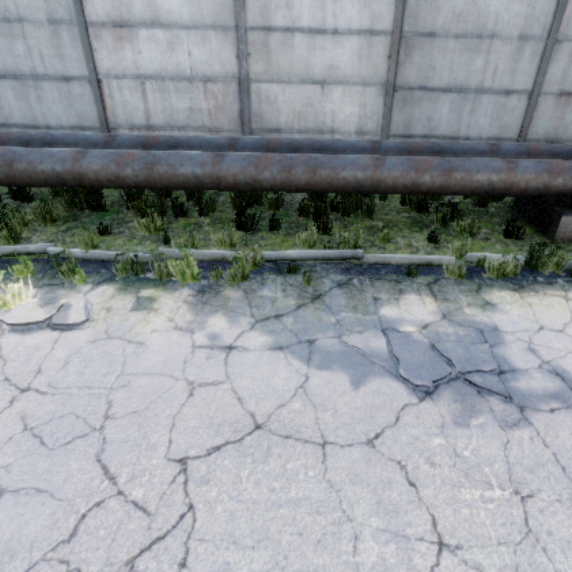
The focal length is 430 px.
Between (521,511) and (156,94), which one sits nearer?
(521,511)

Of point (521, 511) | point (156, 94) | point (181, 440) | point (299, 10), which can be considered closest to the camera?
point (521, 511)

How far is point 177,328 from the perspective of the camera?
203 inches

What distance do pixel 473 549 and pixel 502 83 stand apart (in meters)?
8.33

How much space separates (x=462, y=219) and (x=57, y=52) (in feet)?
26.9

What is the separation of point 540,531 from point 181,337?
377 centimetres

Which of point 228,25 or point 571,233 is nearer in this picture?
point 571,233

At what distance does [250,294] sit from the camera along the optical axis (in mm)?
5719

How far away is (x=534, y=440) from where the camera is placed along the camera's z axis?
3789 mm

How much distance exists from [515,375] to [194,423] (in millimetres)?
3257

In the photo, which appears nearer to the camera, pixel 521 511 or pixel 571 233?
pixel 521 511

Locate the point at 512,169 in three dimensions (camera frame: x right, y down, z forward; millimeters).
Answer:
(3426, -1762, 6275)

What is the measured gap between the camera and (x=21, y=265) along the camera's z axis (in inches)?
232

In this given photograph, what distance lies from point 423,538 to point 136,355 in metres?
3.24

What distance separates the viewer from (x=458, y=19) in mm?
7601

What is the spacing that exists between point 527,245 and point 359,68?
460 cm

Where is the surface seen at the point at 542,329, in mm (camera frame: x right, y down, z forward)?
(3093, 518, 5054)

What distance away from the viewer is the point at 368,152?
7.12m

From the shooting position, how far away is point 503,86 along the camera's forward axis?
8223mm

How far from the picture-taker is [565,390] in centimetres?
426

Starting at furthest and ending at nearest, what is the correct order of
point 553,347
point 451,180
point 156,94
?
point 156,94 → point 451,180 → point 553,347

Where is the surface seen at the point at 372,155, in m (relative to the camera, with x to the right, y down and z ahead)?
(1.34, -2.00, 6.50)

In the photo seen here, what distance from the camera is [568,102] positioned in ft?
27.4
